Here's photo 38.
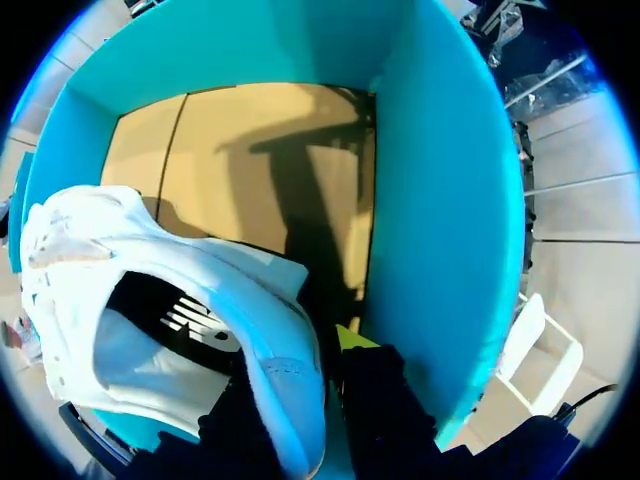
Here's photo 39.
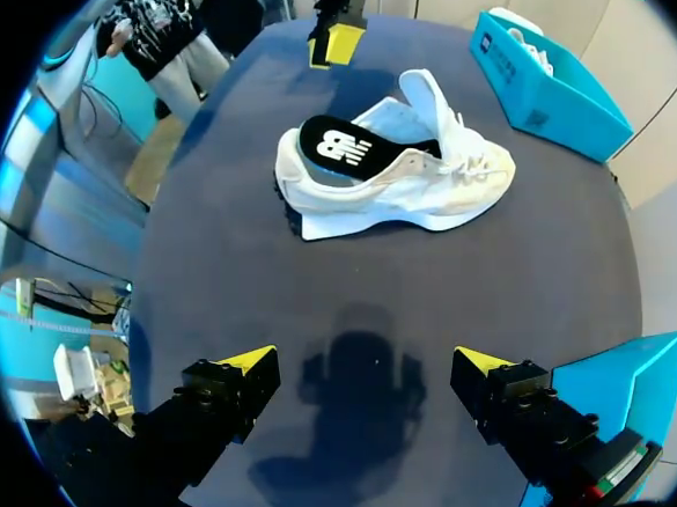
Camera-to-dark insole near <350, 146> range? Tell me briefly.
Around 21.8 cm.
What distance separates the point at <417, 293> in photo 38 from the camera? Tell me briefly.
9.1 cm or so.
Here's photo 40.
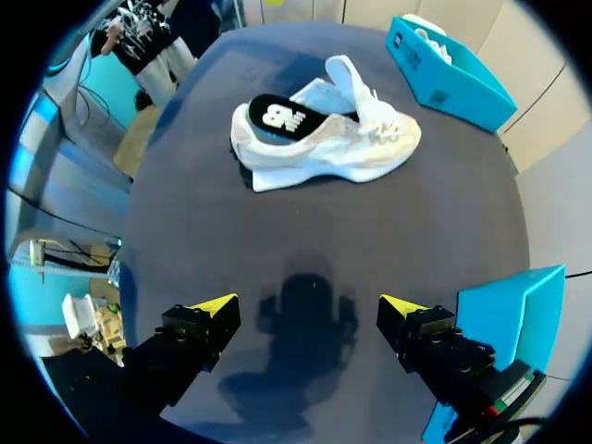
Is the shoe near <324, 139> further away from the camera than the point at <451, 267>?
nope
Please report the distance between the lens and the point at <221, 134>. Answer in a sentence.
The depth is 30.9 cm.
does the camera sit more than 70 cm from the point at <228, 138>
nope
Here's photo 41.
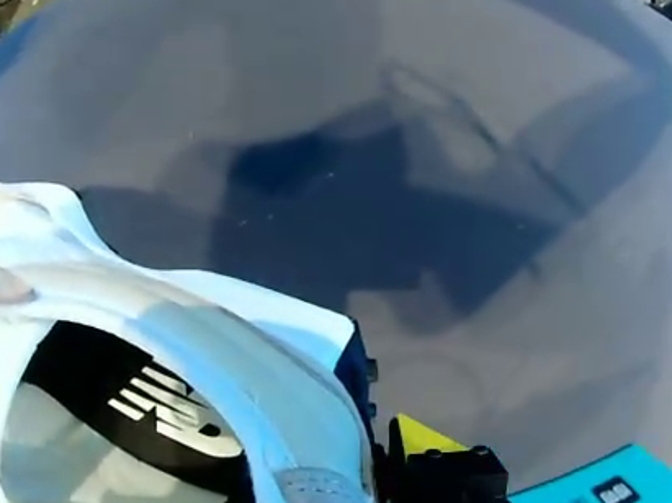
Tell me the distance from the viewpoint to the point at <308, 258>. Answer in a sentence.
The depth is 25.9 cm.
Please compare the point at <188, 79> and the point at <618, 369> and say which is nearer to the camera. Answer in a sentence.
The point at <188, 79> sits closer.
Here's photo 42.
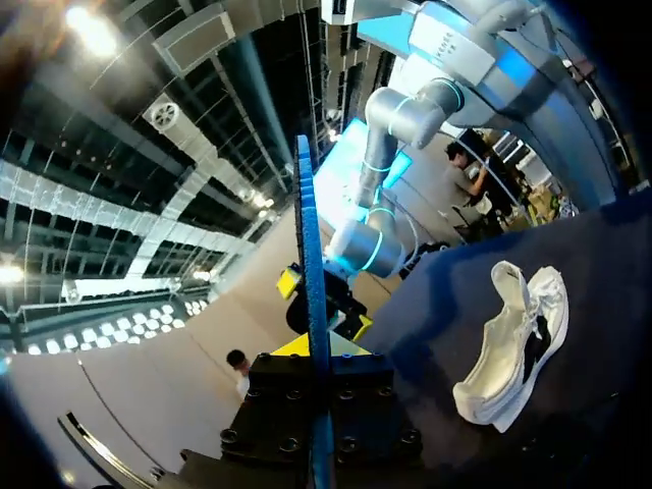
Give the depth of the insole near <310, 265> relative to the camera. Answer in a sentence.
It's about 8.1 cm away.
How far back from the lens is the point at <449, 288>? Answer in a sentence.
It's roughly 61.5 cm from the lens.
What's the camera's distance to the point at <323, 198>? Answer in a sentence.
It's 215.5 cm away.
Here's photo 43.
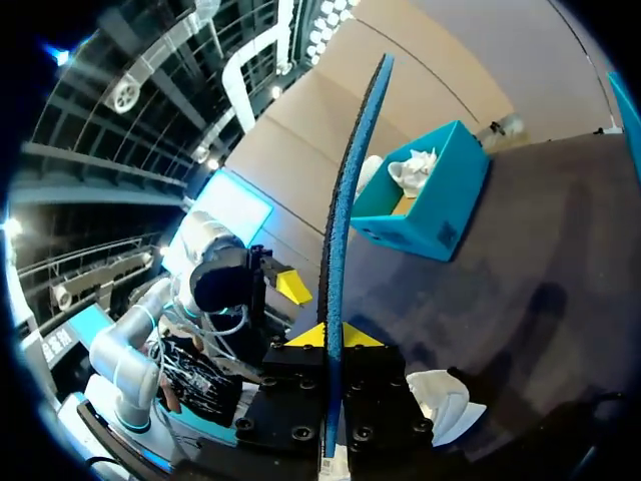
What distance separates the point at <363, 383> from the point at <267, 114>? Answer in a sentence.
They're about 222.9 cm apart.
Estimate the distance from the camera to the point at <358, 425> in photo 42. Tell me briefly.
Approximately 5.1 cm.
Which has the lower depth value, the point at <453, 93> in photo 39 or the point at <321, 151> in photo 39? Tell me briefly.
The point at <321, 151> in photo 39.
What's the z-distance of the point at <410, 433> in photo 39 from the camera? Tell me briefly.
Roughly 20.9 cm from the viewpoint.
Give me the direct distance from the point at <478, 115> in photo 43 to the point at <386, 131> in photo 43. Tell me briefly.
Roughly 104.3 cm in a straight line.
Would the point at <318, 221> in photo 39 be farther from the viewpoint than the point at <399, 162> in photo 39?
yep
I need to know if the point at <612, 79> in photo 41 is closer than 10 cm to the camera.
nope
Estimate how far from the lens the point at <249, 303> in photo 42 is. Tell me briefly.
Close to 272.6 cm.
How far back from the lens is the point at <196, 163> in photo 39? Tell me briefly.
35.6 cm from the camera.
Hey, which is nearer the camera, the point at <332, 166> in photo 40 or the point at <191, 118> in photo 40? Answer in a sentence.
The point at <332, 166> in photo 40 is in front.
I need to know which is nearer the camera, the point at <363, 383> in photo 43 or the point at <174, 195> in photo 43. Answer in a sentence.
It looks like the point at <363, 383> in photo 43 is nearer.
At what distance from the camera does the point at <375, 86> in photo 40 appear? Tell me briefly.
Depth: 34.2 cm.
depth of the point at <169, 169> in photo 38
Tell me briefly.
16.7 cm, roughly.
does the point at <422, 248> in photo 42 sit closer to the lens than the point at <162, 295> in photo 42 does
yep
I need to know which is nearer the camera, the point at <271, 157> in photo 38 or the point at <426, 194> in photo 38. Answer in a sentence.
Pretty sure it's the point at <426, 194> in photo 38.
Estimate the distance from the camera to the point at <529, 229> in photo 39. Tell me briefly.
Depth: 26.1 cm.
